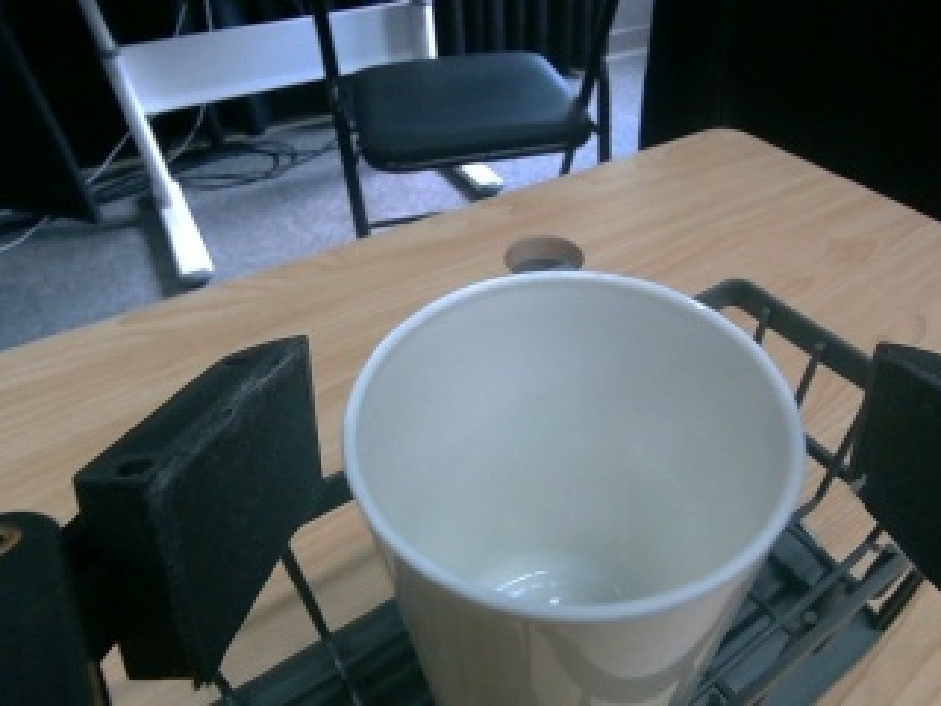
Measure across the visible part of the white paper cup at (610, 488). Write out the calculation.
Physical size ≈ 6.1 cm
Opposite edges: (351, 488), (801, 488)
Apparent size = 801 - 351 = 450 px
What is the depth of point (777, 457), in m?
0.100
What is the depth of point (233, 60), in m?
1.418
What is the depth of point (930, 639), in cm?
21.8
